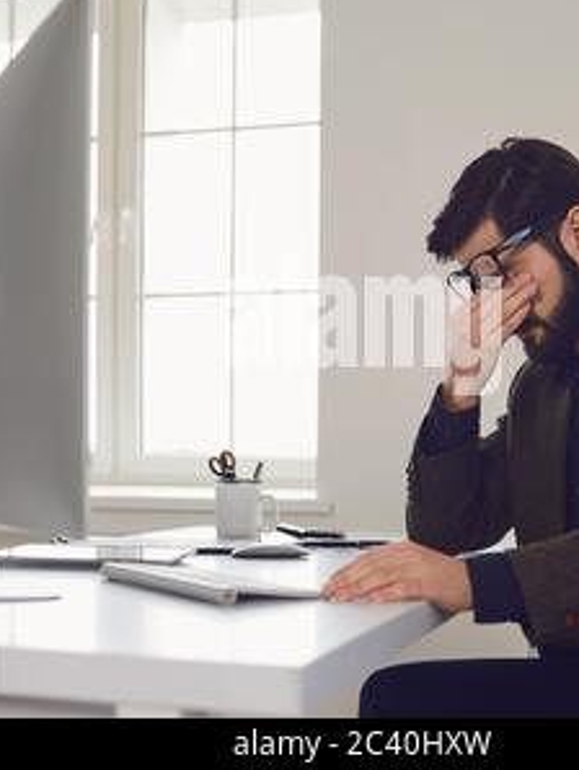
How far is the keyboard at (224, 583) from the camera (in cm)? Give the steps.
Edges: (104, 564), (316, 600)
Real span parallel to the image plane ≈ 21.1 cm
Span in pixels = sqrt((316 - 104)^2 + (600 - 564)^2) = 215 px
Focal length ≈ 1100 px
Distance from the camera = focal length * real span / span in pixels = 1100 * 21.1 / 215 = 108.0 cm
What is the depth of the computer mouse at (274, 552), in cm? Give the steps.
Edges: (231, 551), (308, 552)
Real span parallel to the image plane ≈ 10.2 cm
Span in pixels = sqrt((308 - 231)^2 + (552 - 551)^2) = 77 px
Distance from the camera = focal length * real span / span in pixels = 1100 * 10.2 / 77 = 145.7 cm
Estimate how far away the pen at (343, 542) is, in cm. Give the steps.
Edges: (297, 542), (389, 542)
Real span parallel to the image plane ≈ 14.1 cm
Span in pixels = 389 - 297 = 92 px
Distance from the camera = focal length * real span / span in pixels = 1100 * 14.1 / 92 = 168.6 cm
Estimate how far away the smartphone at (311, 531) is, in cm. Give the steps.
Edges: (275, 528), (345, 537)
Real span parallel to the image plane ≈ 11.5 cm
Span in pixels = sqrt((345 - 275)^2 + (537 - 528)^2) = 71 px
Distance from the camera = focal length * real span / span in pixels = 1100 * 11.5 / 71 = 178.2 cm
